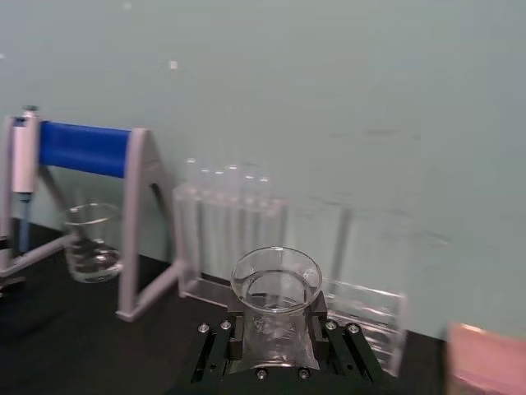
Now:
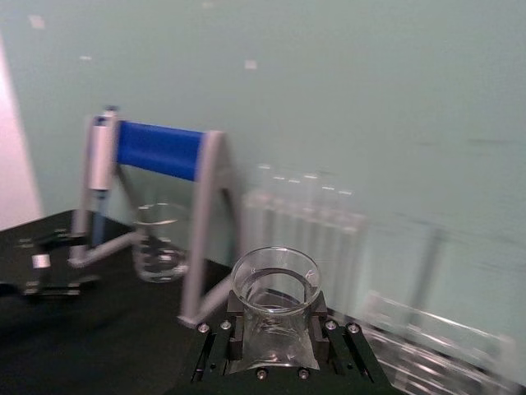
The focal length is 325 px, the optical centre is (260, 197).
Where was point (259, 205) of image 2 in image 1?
[189, 197]
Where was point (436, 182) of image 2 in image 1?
[340, 167]
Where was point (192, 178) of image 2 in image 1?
[122, 175]
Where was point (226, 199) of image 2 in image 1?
[157, 195]
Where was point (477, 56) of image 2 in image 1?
[363, 60]
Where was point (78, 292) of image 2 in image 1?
[6, 296]
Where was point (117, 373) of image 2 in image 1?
[52, 371]
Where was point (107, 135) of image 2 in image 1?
[28, 136]
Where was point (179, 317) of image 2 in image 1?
[117, 313]
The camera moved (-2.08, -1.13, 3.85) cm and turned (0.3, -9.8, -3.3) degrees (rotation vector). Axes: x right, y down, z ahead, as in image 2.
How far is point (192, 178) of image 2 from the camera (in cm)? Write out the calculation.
In image 1: (122, 175)
Lens distortion: small
With the camera's turn undone = (122, 175) rotated by (-0.3, 9.8, 3.3) degrees = (185, 172)
Parallax in x = 185 - 192 = -7 px, too small to triangulate
Depth ≈ 44.8 cm
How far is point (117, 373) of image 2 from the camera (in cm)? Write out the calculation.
In image 1: (52, 371)
Lens distortion: small
With the camera's turn undone = (52, 371) rotated by (-0.3, 9.8, 3.3) degrees = (114, 348)
Parallax in y = 348 - 373 = -25 px
Pixels from centre = 348 - 197 = 151 px
Depth = (focal length * move down - pixels from centre * move ahead) / parallax = (325 * (-1.13) - 151 * 3.85) / (-25) = (-367.25 - 581.35) / (-25) = -948.6 / (-25) = 37.9 cm
